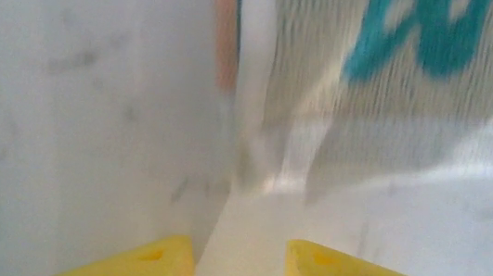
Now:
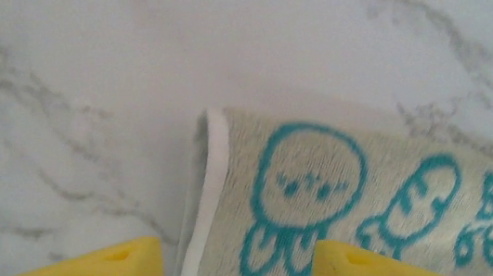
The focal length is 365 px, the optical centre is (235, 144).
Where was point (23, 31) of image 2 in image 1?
out of view
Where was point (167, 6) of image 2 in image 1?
out of view
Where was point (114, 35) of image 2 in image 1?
out of view
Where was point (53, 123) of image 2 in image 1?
out of view
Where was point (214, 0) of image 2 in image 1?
out of view
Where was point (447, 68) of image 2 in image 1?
out of view
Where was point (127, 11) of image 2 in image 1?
out of view
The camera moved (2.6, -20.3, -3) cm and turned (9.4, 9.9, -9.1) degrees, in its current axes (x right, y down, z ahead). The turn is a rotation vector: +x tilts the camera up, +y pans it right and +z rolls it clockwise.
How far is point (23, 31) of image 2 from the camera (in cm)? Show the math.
Match in image 1: out of view, so can't triangulate
Estimated depth: about 12.2 cm
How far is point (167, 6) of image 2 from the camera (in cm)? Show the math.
Match in image 1: out of view, so can't triangulate
Estimated depth: about 14.0 cm
